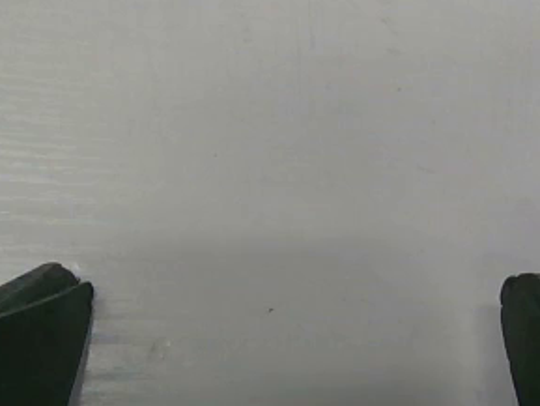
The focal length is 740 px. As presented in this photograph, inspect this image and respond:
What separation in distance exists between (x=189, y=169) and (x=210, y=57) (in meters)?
0.029

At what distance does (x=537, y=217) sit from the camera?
175mm

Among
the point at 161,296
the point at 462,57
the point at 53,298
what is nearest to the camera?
the point at 53,298

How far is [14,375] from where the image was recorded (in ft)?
0.384

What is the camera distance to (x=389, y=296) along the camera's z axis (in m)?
0.164

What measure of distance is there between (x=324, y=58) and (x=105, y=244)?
69mm

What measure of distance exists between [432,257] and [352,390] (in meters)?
0.036

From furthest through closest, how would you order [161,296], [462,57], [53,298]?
[462,57] → [161,296] → [53,298]

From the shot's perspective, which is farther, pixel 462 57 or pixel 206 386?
pixel 462 57

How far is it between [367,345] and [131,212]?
0.059m

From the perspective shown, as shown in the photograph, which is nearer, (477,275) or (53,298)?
(53,298)

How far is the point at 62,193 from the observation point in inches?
6.28

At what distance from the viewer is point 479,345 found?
164 millimetres

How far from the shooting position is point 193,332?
155 millimetres

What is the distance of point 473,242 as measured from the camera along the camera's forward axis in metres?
0.171

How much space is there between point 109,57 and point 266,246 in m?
0.057

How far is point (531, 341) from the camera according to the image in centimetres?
13.0

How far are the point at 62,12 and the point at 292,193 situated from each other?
0.223 ft

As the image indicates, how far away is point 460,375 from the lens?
161 millimetres

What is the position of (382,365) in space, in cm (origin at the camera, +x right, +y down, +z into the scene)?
(2.5, 3.5, 15.9)

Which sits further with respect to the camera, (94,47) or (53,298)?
(94,47)

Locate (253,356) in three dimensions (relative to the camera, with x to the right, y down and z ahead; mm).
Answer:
(-3, 32, 155)

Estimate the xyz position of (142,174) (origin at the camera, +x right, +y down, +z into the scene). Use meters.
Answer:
(-0.028, -0.006, 0.163)
